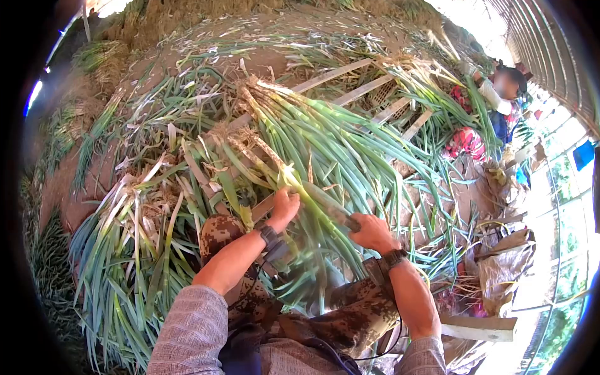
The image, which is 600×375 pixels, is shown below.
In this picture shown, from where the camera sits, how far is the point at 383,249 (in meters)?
0.39

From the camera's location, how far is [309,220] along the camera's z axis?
0.58 metres

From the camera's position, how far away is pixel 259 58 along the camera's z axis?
1328 millimetres

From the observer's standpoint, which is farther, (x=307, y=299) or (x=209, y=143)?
(x=307, y=299)

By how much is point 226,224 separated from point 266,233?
0.10 m

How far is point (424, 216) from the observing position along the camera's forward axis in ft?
3.25

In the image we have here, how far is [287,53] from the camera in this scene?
55.93 inches

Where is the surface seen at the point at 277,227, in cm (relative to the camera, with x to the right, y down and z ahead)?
(-5.5, 9.4, 45.7)

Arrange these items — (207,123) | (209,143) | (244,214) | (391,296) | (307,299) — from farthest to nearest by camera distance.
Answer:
(207,123) > (307,299) > (209,143) > (244,214) > (391,296)

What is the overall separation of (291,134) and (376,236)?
455 millimetres

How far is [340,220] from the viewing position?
0.48 m

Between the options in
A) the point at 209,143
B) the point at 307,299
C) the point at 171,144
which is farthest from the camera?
the point at 171,144

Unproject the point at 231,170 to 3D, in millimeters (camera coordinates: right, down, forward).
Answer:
(-240, -58, 647)

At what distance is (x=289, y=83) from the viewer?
1.24 meters

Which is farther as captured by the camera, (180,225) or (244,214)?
(180,225)

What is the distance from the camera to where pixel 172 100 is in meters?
1.04

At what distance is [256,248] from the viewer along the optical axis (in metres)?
0.41

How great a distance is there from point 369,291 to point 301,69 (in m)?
1.51

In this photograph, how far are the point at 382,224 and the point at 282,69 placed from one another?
138.9 centimetres

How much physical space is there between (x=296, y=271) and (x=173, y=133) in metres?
1.01

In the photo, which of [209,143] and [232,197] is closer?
[232,197]

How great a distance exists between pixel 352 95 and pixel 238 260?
34.02 inches

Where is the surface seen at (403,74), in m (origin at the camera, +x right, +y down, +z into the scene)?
(0.691, -0.777, 1.015)
